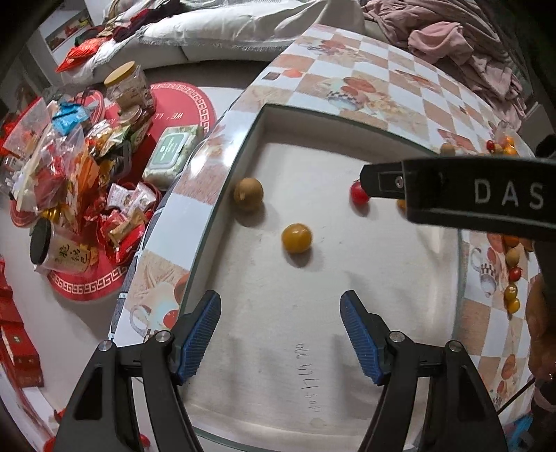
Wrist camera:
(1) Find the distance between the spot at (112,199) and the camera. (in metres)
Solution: 0.339m.
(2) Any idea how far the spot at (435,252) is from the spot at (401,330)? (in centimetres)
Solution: 8.4cm.
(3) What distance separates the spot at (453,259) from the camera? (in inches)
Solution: 5.7in.
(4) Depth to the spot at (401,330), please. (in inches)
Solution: 5.8in.
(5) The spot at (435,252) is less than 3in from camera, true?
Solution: Nope.
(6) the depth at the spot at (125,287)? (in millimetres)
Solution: 167mm.
